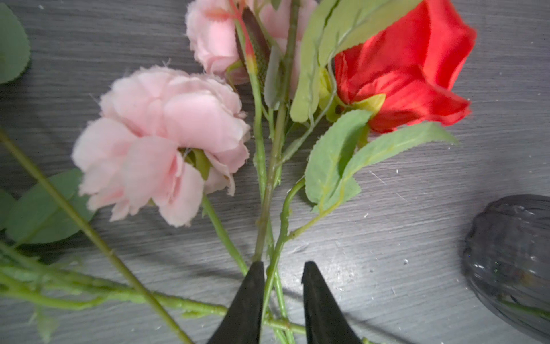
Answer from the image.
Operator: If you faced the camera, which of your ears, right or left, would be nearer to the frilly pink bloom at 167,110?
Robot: Right
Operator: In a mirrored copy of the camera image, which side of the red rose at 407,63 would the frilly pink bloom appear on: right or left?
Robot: Right
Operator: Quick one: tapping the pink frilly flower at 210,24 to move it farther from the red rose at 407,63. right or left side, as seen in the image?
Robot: Right
